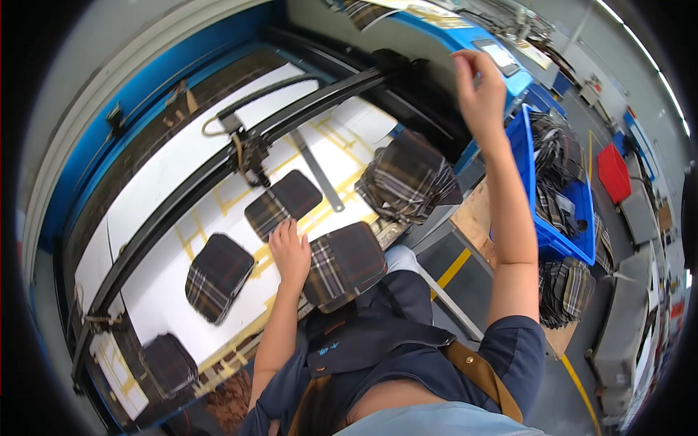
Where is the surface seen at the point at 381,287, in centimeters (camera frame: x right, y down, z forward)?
(7.3, 24.3, 73.5)

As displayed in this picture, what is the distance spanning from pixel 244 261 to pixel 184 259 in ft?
0.647

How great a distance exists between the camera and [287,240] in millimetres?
484

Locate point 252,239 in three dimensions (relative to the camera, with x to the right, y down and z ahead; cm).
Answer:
(-26.7, 5.7, 51.0)

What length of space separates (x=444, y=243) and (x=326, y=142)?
1001 millimetres

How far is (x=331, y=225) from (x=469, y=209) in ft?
1.349

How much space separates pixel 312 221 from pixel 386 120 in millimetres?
389

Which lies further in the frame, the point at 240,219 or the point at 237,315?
the point at 240,219

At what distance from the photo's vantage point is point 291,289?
1.418 ft

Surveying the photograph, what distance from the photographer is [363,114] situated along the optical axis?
2.200 ft

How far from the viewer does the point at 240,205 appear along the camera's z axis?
1.772 ft

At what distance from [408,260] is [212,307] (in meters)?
0.645

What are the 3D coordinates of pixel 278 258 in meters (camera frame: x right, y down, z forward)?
(-0.185, 0.095, 0.476)

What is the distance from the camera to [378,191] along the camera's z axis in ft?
1.715

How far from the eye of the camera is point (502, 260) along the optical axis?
324mm

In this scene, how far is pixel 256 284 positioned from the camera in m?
0.473

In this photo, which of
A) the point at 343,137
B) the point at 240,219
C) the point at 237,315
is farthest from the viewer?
the point at 343,137

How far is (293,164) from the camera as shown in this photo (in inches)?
23.30

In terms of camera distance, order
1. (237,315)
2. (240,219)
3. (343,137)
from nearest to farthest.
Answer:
(237,315) < (240,219) < (343,137)

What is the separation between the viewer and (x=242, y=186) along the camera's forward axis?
577mm

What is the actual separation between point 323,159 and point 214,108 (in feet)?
1.594
